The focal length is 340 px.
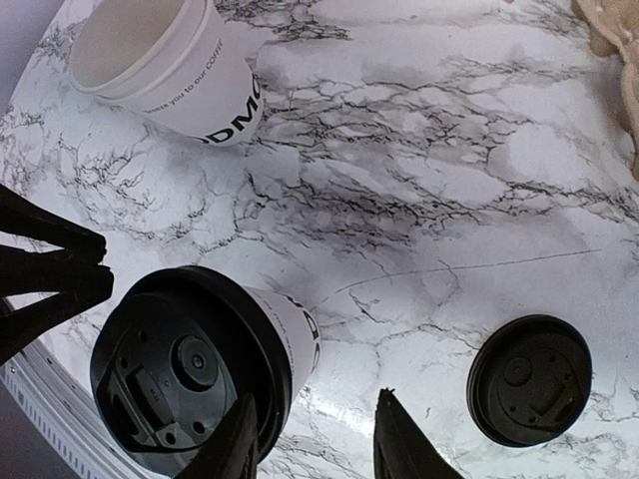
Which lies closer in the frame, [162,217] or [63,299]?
[63,299]

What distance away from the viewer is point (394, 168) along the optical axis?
220 millimetres

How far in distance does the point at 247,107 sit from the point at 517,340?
22.8 cm

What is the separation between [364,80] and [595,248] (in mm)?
203

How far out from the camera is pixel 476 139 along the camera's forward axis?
208 mm

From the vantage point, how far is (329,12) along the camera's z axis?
24.9cm

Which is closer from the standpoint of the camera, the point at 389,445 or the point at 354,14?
the point at 389,445

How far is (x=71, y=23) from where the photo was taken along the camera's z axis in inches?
14.54

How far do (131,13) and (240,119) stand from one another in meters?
0.104

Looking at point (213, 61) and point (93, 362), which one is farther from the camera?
point (213, 61)

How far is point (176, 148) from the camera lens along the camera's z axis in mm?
268

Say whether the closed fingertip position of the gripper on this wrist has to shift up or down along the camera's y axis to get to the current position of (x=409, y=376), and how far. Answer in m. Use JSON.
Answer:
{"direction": "down", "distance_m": 0.037}

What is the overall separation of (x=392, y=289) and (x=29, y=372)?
42.5 cm

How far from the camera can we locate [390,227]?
216 millimetres

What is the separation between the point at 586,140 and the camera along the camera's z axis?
0.186m

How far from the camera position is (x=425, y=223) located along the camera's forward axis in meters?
0.210

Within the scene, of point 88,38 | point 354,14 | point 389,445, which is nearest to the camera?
point 389,445

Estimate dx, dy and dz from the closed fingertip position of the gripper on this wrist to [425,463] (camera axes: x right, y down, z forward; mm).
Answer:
(23, -5, -35)

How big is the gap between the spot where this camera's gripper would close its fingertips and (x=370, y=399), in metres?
0.129

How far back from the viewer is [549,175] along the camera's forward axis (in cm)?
19.2

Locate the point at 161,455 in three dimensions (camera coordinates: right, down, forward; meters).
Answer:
(-0.055, 0.081, 0.101)

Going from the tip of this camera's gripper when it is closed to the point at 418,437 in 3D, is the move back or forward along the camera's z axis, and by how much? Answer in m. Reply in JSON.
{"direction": "back", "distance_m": 0.026}

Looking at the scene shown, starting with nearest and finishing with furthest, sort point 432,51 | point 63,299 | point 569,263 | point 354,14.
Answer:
1. point 63,299
2. point 569,263
3. point 432,51
4. point 354,14

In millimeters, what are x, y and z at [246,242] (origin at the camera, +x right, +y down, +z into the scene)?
(-46, 5, 240)

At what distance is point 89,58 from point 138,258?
0.171 m

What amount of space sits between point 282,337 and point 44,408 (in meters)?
0.388

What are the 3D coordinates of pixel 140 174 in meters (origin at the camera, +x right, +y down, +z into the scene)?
(-0.151, -0.055, 0.276)
